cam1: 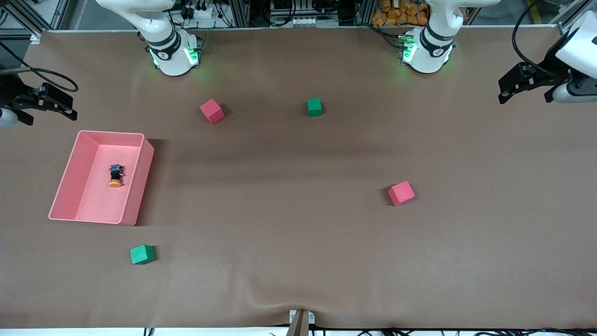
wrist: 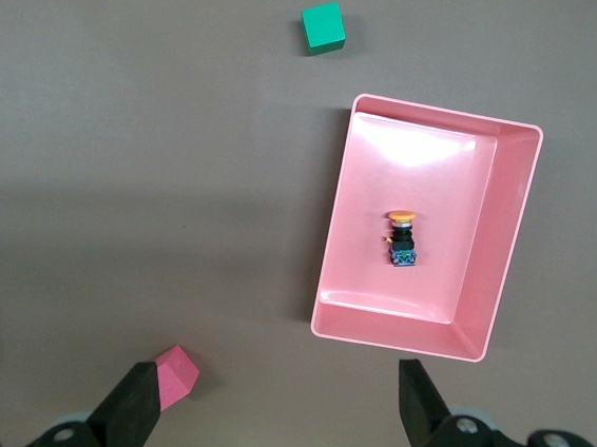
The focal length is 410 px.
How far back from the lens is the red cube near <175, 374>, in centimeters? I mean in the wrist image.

roughly 61 cm

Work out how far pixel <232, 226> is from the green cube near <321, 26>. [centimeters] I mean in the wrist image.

roughly 31 cm

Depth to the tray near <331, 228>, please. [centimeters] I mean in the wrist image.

roughly 57 cm

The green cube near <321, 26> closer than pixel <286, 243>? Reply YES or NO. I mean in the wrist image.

YES

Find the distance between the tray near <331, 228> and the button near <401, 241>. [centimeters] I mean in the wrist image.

roughly 11 cm

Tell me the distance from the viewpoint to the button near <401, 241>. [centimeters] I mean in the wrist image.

roughly 60 cm

